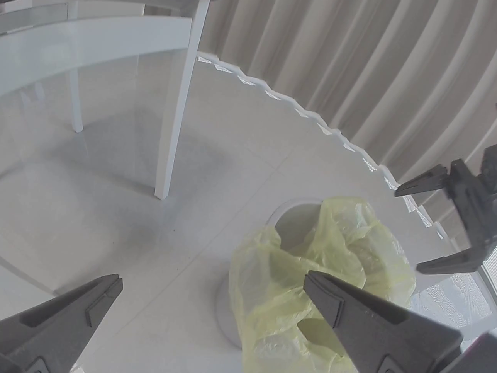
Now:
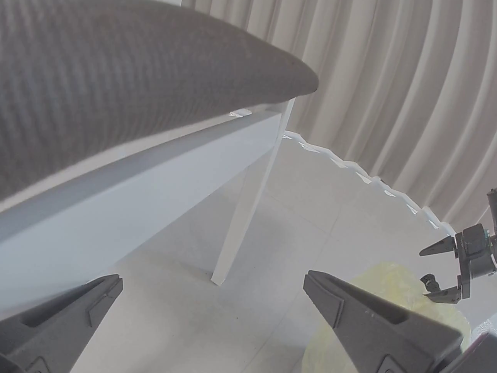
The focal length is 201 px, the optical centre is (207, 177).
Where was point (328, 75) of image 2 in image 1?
[297, 25]
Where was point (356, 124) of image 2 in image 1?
[320, 76]
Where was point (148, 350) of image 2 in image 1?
[90, 255]
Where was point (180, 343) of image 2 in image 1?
[120, 249]
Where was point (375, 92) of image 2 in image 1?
[342, 46]
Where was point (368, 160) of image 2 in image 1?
[330, 112]
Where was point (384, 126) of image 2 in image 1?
[347, 80]
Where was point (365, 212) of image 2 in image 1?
[317, 156]
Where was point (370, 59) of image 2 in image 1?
[341, 14]
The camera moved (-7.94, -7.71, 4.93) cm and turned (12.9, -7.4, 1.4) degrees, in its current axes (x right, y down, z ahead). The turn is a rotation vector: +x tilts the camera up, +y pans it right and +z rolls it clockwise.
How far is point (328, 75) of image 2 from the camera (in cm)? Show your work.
Same point in image 1: (297, 25)
Lens distortion: too large to triangulate
Estimated depth: about 102.4 cm
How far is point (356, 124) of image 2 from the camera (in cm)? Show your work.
Same point in image 1: (320, 76)
Lens distortion: too large to triangulate
Estimated depth: about 100.6 cm
